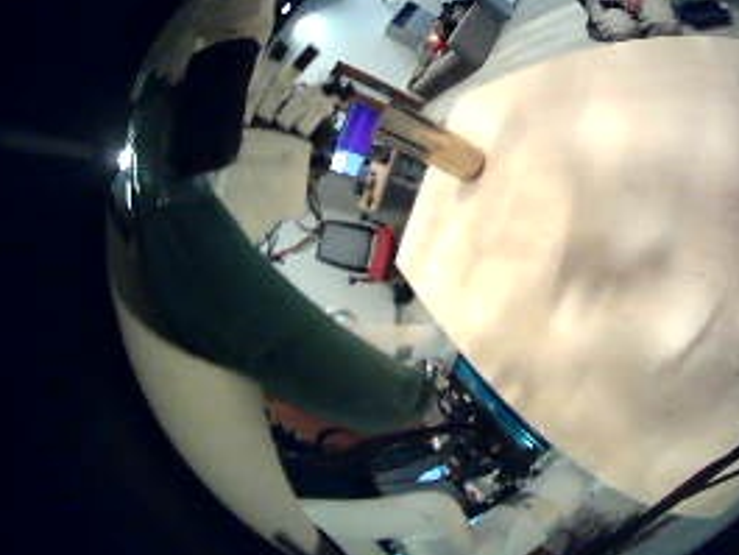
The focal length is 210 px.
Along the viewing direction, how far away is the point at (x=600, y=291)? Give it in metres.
Depth: 0.155 metres.
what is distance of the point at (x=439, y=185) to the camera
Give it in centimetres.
Close to 62.4 centimetres.
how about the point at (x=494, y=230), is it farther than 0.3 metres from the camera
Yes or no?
yes
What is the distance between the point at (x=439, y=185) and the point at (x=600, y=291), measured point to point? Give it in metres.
Roughly 0.583 metres in a straight line.
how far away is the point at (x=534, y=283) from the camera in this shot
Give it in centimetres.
Approximately 26.4 centimetres.
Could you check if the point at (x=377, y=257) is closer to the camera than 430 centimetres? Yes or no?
yes
